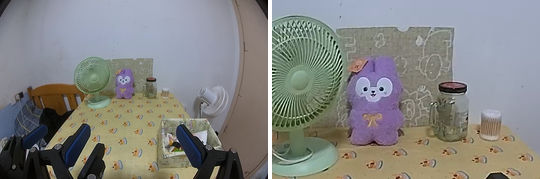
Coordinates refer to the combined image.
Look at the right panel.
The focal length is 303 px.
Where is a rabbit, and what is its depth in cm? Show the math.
Pixel: (376, 103)
Edges: (372, 57), (376, 144)
Size in pixels = sqrt((376 - 372)^2 + (144 - 57)^2) = 87 px
True size: about 22.2 cm
Distance from the camera = focal length * true size / size in pixels = 303 * 22.2 / 87 = 77.3 cm
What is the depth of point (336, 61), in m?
0.554
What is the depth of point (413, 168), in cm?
63.9
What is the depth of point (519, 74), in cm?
84.0
